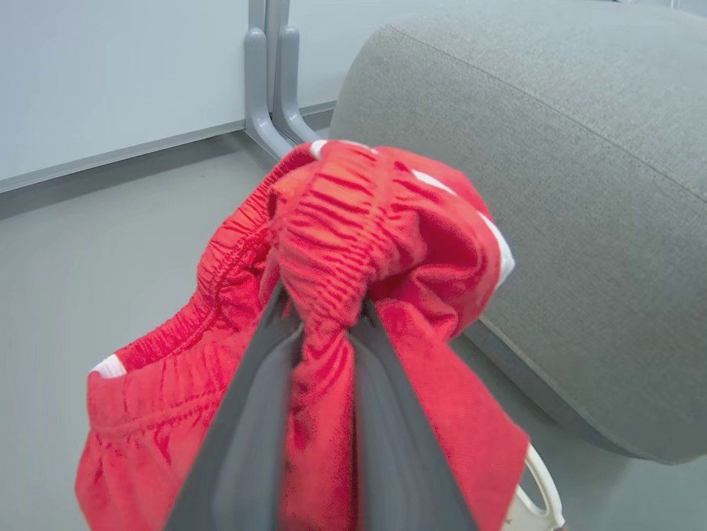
The camera's distance to the point at column 407, row 135 comes out to 44 centimeters.
The camera's distance to the point at column 338, row 240 comes out to 10 centimeters.
The camera's distance to the point at column 550, row 68 comes out to 37 centimeters.
The camera's distance to the point at column 126, row 236 comes out to 56 centimeters.
The camera's distance to the point at column 183, row 290 comes out to 52 centimeters.
